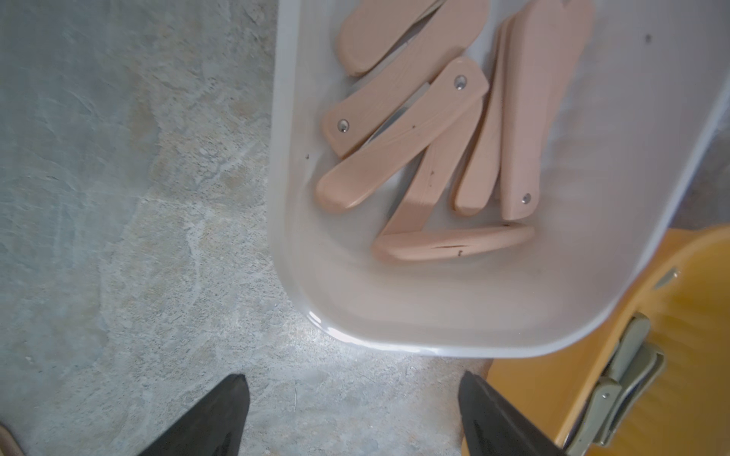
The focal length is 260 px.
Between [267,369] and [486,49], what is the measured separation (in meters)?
0.23

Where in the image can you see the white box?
(394, 347)

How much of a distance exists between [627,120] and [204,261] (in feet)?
0.76

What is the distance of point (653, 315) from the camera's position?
0.703 ft

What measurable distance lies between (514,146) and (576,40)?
54 mm

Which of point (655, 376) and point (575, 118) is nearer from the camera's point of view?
point (575, 118)

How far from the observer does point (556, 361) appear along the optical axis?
145 mm

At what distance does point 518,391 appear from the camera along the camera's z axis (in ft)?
0.55

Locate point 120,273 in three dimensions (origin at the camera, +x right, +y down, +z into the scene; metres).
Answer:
(-0.130, 0.018, 0.141)

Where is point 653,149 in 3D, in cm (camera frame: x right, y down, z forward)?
(13.3, -3.7, 11.4)

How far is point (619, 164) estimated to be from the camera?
0.12 m

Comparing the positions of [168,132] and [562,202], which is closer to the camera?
[168,132]

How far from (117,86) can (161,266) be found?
0.281 feet

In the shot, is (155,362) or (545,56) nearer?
(545,56)

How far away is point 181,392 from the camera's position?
0.17 meters

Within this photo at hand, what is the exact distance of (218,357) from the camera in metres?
0.17

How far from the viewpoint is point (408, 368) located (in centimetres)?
19.5

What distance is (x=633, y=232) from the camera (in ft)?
0.39
